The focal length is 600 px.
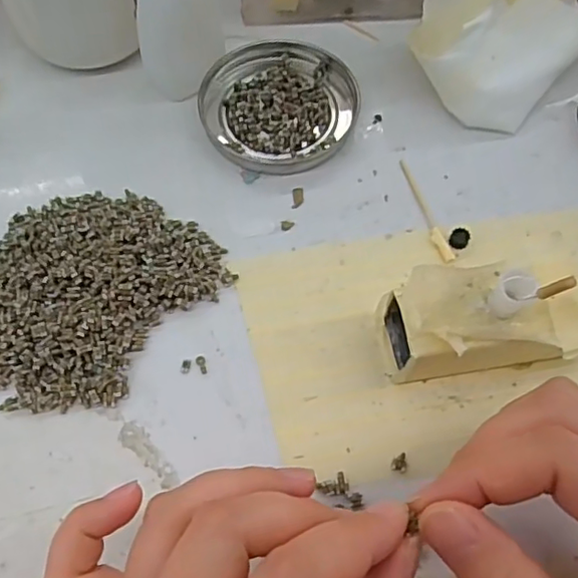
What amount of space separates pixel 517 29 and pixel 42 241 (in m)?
0.25

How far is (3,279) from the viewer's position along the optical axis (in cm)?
25.9

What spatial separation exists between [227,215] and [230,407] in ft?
0.31

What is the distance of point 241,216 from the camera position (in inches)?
11.32

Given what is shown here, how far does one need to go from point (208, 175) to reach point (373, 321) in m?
0.11

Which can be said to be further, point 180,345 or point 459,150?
point 459,150

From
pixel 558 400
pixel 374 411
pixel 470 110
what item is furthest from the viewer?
pixel 470 110

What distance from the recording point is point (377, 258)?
0.920 ft

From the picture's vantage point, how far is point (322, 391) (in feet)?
0.82

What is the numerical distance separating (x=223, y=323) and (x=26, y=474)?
10.1 centimetres

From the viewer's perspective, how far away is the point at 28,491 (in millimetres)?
227

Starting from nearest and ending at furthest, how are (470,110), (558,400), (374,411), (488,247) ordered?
(558,400), (374,411), (488,247), (470,110)

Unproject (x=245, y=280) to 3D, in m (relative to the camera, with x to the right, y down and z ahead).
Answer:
(-0.020, -0.004, 0.271)

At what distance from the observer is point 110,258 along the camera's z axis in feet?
0.87

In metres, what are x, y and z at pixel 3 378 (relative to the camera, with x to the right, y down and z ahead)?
(-0.120, 0.038, 0.244)

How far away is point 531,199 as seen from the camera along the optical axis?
0.30m

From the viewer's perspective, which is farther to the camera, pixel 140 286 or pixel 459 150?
pixel 459 150

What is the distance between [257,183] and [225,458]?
0.14 meters

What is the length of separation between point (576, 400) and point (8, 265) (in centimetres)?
23.0

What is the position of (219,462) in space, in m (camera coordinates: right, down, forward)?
(-0.028, 0.069, 0.235)

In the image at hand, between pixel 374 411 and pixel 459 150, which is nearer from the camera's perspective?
pixel 374 411

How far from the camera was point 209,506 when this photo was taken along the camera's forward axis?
154 millimetres

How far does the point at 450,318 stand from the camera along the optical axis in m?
0.23
